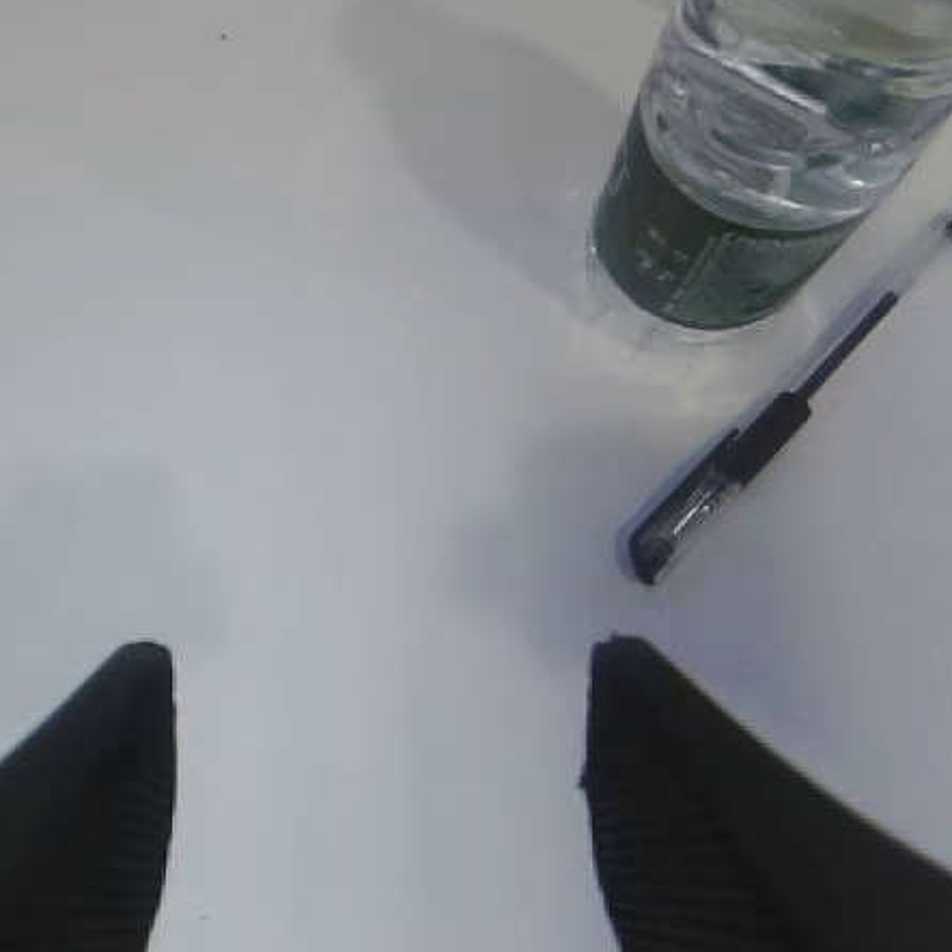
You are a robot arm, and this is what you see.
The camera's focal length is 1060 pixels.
Query: Measure the gap from the fingertips to the bottle at (806, 74). (in cm) Digits only.
Result: 14.5
Query: Would the black pen at (744, 451) remain out ahead of the end effector after it moves 10 centimetres forward?
Result: Yes
Query: You're trying to reach the black pen at (744, 451). Move left or right?
Result: right
